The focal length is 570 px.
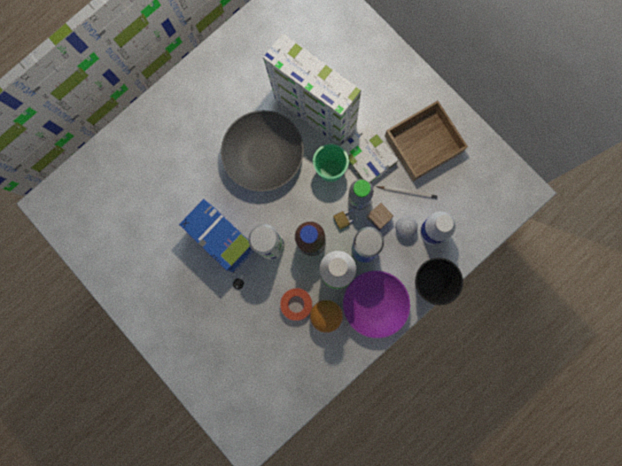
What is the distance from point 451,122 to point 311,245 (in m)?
0.369

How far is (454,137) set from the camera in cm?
112.3

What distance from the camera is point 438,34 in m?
1.391

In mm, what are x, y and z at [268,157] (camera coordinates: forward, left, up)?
(1141, 86, 152)

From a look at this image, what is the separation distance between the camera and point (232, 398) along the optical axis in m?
1.090

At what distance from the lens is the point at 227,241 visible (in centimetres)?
104.8

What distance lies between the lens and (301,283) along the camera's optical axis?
111.2 centimetres

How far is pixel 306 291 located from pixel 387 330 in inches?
6.69

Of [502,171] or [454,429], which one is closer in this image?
[502,171]

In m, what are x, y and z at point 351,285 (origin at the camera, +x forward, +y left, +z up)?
(1.079, -0.077, -0.100)

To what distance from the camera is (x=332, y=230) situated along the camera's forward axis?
44.16 inches

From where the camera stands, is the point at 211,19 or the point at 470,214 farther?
the point at 211,19

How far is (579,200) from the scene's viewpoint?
1900mm

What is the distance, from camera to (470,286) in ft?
6.168

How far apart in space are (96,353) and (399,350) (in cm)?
101.2

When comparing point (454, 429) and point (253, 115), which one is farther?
point (454, 429)

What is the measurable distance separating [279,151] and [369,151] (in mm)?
180
